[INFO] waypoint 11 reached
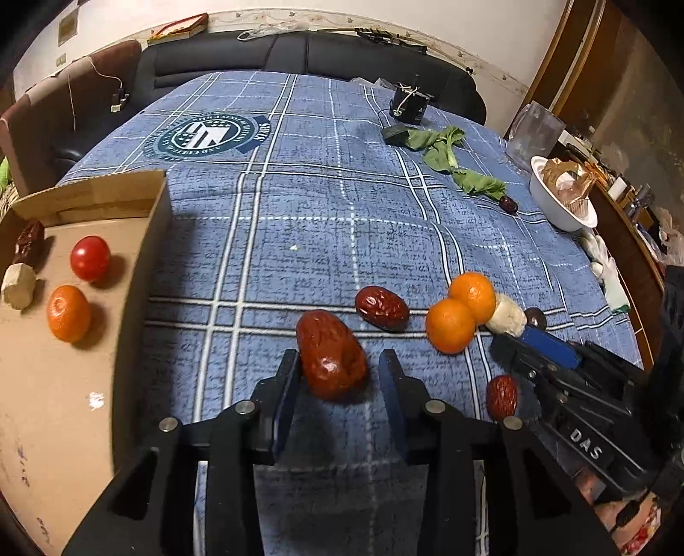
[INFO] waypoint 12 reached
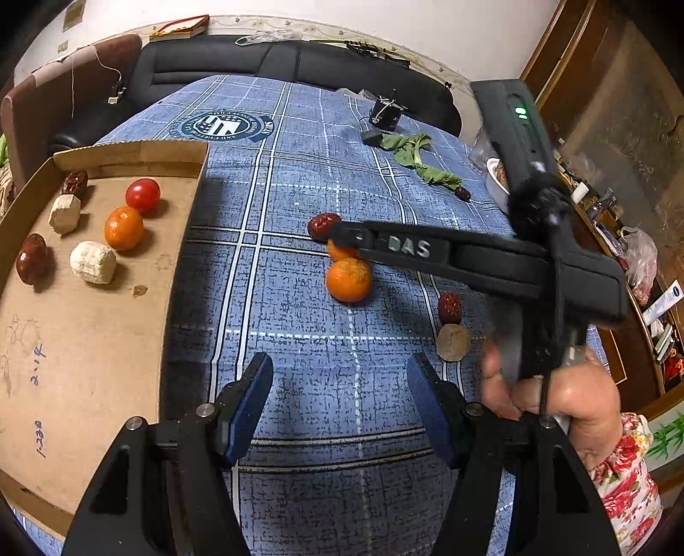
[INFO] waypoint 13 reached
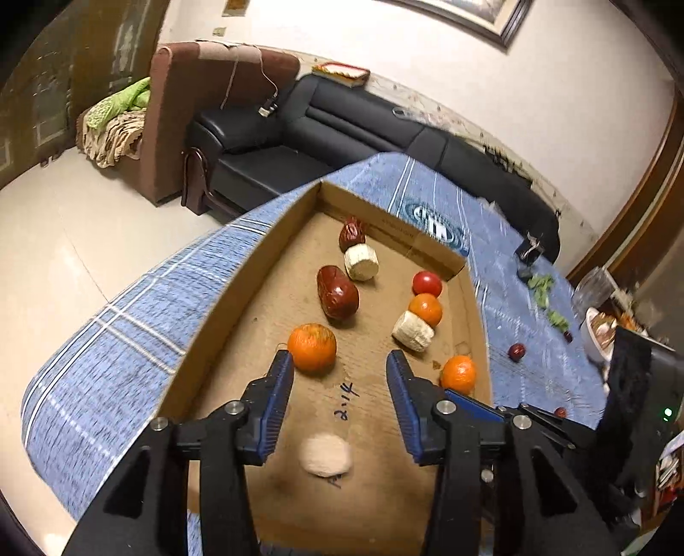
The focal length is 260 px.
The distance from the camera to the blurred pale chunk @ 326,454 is 13 cm.
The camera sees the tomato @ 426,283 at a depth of 26 cm.
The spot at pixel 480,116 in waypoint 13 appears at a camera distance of 113 cm.
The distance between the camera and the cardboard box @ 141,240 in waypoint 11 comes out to 10 cm.
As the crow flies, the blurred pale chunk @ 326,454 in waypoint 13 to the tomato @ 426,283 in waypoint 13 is 19 cm.
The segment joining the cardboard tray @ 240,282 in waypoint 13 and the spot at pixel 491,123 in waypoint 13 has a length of 165 cm.
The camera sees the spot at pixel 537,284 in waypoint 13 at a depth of 46 cm.
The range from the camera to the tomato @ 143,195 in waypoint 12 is 15 cm.
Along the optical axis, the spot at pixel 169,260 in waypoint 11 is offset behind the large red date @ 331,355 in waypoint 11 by 3 cm.
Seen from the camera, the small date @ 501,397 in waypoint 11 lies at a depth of 13 cm.
